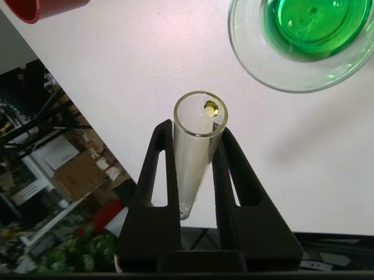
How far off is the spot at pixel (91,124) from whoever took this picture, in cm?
49.9cm.

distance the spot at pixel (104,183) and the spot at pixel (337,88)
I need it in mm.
Just about 3167mm.

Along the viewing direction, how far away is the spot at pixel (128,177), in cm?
Depth: 271.3cm.

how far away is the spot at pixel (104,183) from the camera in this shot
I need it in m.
I'd say 3.090m.

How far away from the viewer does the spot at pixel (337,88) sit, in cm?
Estimated at 20.2cm.

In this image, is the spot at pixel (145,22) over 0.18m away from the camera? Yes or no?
yes

